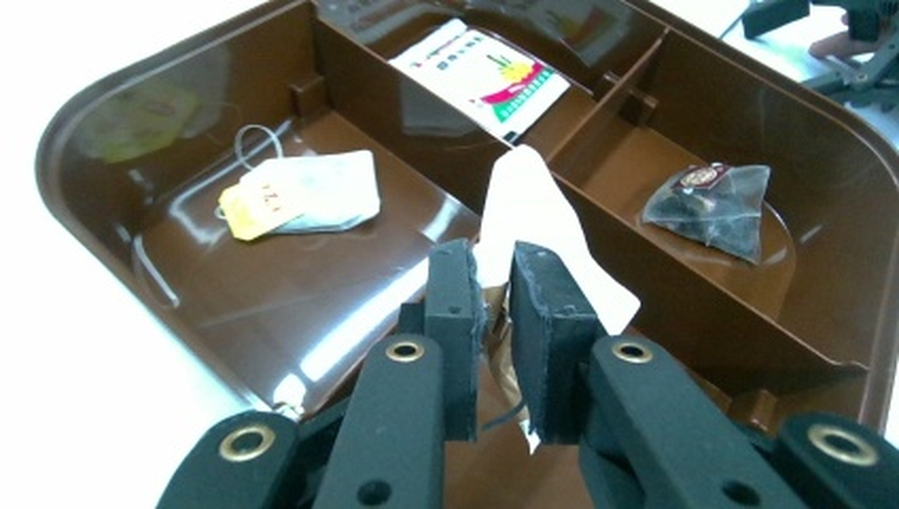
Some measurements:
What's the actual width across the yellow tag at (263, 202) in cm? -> 3.1
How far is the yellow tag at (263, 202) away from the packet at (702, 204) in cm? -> 20.0
